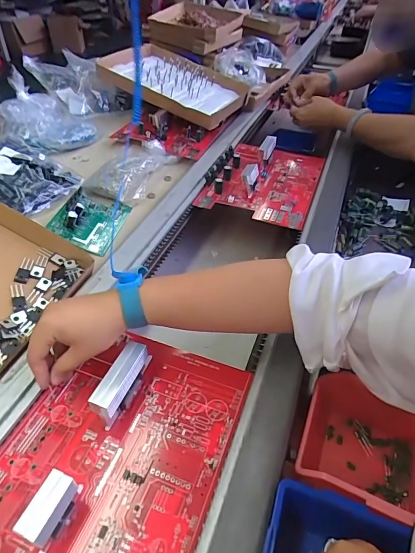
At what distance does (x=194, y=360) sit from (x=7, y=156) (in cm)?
50.7

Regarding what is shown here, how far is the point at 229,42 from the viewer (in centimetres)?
124.5

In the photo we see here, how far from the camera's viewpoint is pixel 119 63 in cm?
87.4

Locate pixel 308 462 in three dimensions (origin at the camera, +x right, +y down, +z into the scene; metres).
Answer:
(0.107, 0.198, 0.398)

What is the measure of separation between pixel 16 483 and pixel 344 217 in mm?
629

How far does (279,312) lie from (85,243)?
0.34 metres

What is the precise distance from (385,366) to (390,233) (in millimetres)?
443

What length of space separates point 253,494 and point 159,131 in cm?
73.6

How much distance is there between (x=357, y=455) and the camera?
1.323 feet

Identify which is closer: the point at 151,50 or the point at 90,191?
the point at 90,191

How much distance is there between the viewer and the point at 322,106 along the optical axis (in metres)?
0.85

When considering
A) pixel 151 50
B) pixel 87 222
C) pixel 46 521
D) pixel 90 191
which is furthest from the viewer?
pixel 151 50

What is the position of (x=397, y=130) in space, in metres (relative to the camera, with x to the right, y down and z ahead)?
(0.360, -0.277, 0.709)

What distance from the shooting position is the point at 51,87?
0.91 metres

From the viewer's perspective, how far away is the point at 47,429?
36.7 cm

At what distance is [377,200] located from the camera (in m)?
0.78

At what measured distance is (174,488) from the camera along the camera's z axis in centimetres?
33.1

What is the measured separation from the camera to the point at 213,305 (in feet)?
1.26

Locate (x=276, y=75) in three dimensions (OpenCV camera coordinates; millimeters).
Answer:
(214, -626, 1168)

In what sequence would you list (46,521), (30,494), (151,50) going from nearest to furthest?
(46,521), (30,494), (151,50)

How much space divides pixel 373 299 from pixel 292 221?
35.1 centimetres

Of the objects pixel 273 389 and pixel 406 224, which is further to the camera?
pixel 406 224

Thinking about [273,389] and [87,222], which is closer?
[273,389]
